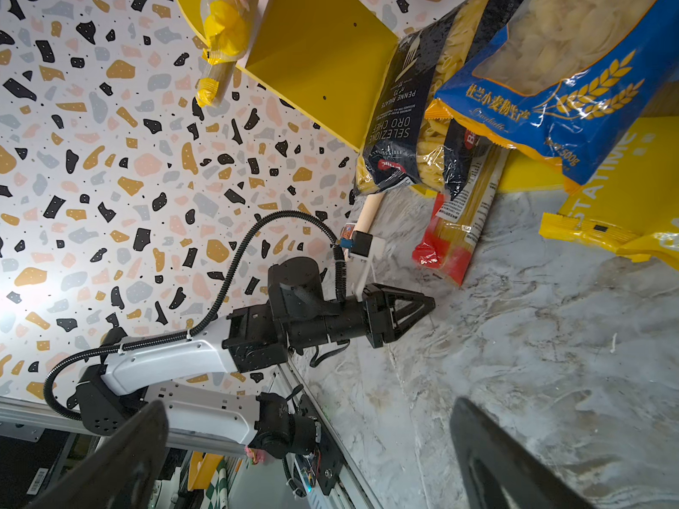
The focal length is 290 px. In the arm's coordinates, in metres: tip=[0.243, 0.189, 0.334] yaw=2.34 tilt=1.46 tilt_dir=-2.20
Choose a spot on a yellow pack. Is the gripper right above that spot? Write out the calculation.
Yellow pack: at (647, 208)
Going straight down, the gripper lands: below the image
Error right in the image ≈ 0.144 m
Error up in the image ≈ 0.177 m
Image right, in the arm's axes = (cos(yaw), sin(yaw)) = (cos(2.34), sin(2.34)) = (-0.696, 0.718)
Image up, in the arm's axes = (-sin(yaw), cos(yaw)) = (-0.718, -0.696)
Move = error right · image right + error up · image up = 0.144 · (-0.696, 0.718) + 0.177 · (-0.718, -0.696) = (-0.227, -0.020) m
Target = tip + move = (0.243, 0.189) + (-0.227, -0.020) = (0.016, 0.169) m
Distance to move = √((-0.227)² + (-0.020)²) = 0.228 m
Lined up (within 0.02 m)? 0.228 ≥ 0.02, so no
